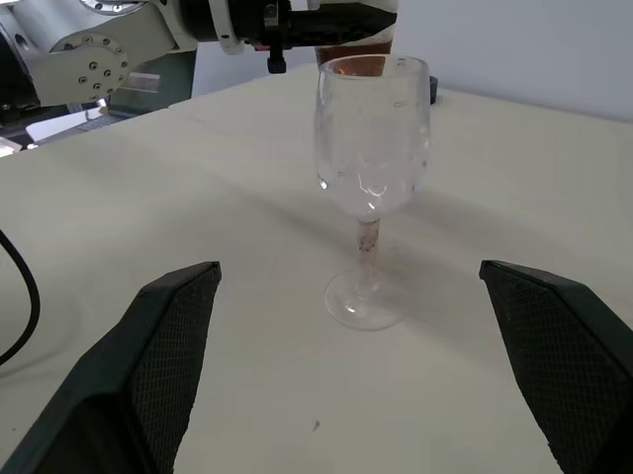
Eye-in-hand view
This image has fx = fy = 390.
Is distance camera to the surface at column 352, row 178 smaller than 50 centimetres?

Yes.

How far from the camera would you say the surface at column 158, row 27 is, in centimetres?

26.4 centimetres.

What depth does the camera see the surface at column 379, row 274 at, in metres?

0.324 metres.

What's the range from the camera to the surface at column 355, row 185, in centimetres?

21.6 centimetres.

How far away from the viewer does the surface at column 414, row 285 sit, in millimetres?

310 millimetres.

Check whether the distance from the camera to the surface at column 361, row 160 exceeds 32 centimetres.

No.

